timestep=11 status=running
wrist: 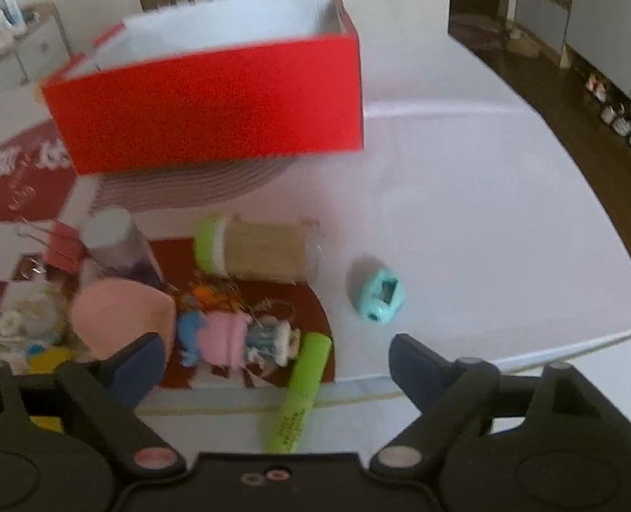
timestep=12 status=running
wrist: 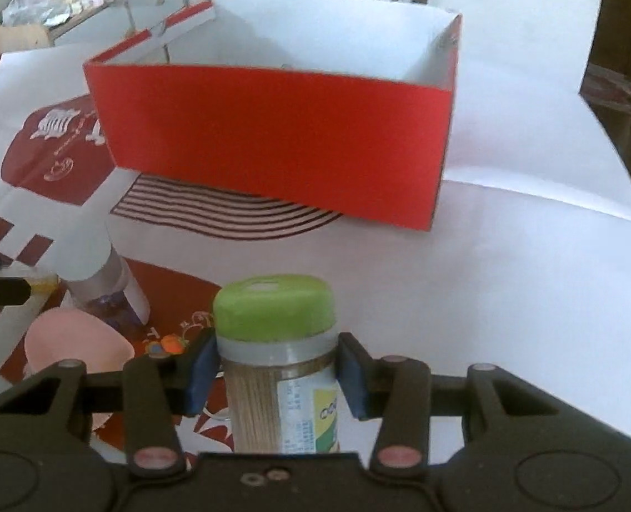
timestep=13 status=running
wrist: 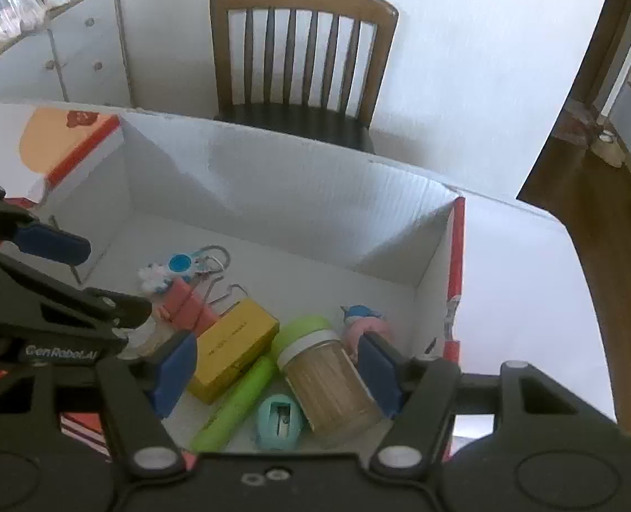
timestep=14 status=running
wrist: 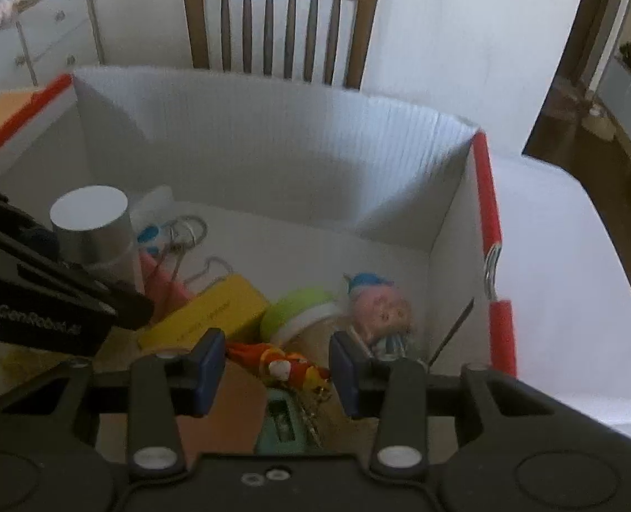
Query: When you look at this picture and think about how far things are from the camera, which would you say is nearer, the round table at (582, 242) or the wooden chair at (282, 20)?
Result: The round table.
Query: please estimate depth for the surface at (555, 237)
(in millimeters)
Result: About 324 mm.
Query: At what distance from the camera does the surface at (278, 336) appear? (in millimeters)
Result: About 204 mm.
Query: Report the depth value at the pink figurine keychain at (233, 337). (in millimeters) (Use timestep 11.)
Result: About 237 mm.
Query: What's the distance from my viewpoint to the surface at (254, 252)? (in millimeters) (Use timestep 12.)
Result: About 297 mm.
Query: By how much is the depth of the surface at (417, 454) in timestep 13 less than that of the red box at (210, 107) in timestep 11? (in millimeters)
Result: 253 mm.
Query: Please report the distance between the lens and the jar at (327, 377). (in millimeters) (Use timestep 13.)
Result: About 250 mm.
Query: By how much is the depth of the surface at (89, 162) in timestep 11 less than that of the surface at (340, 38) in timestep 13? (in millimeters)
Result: 604 mm.
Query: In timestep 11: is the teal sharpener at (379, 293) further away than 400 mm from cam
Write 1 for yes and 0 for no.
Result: 0
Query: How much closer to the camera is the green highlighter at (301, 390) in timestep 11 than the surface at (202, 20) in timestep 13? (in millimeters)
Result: 737 mm.
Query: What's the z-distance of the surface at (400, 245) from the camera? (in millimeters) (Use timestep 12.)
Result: About 293 mm.
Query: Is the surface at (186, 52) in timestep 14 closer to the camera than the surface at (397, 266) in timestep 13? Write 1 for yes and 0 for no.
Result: 0
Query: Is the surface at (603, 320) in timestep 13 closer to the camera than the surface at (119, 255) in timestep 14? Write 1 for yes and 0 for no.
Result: 0
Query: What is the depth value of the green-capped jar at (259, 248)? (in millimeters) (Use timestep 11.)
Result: About 264 mm.
